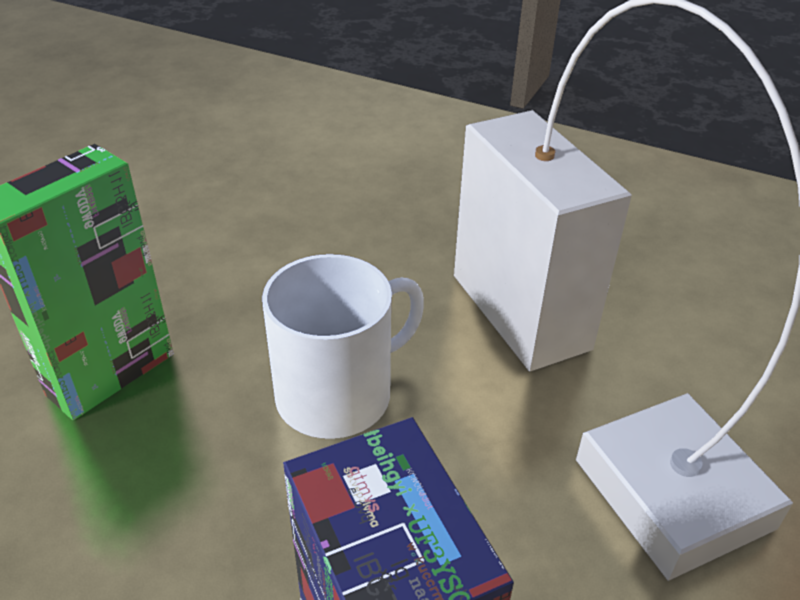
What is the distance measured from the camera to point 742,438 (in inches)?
23.17

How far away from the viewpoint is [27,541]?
1.691 feet

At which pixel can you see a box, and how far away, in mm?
(81, 278), 537 mm

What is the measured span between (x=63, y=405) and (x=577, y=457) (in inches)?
14.65

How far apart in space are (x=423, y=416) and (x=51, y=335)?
10.47 inches

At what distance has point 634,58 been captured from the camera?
2.96m

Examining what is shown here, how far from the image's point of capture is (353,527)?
0.33m

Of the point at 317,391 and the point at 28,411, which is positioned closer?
the point at 317,391

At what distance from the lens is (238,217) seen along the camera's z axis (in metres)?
0.78

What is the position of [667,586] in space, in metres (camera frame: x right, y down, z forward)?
(0.166, 0.178, 0.500)

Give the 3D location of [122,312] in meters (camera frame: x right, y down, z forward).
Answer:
(-0.200, 0.009, 0.579)

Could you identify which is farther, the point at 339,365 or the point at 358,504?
the point at 339,365

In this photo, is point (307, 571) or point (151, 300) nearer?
point (307, 571)

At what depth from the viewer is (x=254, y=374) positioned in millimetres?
628

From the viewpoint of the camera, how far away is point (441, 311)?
0.69 metres

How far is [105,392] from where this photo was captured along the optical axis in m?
0.60

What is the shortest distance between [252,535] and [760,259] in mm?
523

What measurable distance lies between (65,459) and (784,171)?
2350 millimetres
